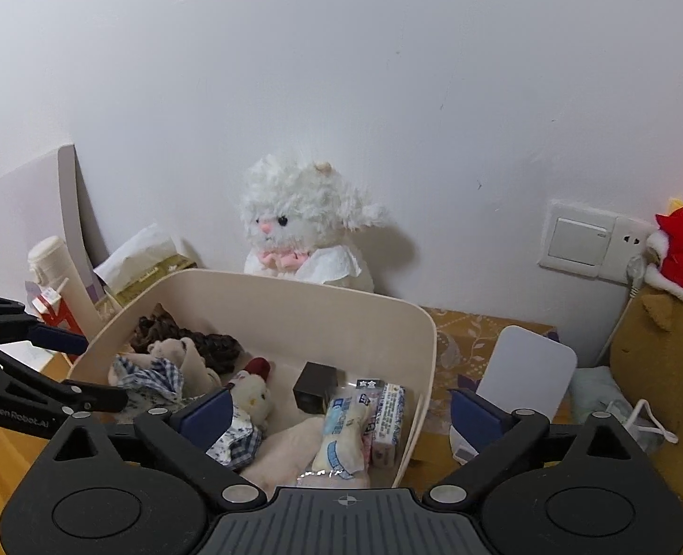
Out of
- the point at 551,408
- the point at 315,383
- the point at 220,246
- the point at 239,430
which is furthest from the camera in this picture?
the point at 220,246

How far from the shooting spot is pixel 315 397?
0.32 m

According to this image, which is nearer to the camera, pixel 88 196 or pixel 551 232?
pixel 551 232

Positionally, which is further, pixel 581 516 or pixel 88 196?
pixel 88 196

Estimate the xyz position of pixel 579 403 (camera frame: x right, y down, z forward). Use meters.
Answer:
(0.282, 0.142, 0.327)

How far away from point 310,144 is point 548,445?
0.40m

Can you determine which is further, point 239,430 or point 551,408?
point 239,430

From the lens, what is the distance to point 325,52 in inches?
13.32

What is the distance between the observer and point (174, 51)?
1.230 ft

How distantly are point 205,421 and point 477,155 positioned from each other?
1.202ft

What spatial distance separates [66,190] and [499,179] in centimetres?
73.3

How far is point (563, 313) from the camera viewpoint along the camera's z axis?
1.359 ft

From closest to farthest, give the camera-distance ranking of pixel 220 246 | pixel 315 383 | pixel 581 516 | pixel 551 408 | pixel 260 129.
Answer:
pixel 581 516
pixel 551 408
pixel 315 383
pixel 260 129
pixel 220 246

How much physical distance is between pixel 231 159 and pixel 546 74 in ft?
1.32

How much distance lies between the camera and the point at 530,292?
0.42m

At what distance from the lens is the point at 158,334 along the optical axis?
30.8 centimetres

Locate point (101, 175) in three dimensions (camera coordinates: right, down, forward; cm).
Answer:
(-45.3, -20.4, 53.4)

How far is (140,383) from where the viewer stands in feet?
0.79

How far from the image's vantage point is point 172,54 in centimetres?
37.9

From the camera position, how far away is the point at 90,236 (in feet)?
2.10

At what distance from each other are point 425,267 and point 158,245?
39.1 cm

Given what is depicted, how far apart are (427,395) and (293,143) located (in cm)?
33.4

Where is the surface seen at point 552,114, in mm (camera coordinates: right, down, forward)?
(222, -180, 298)
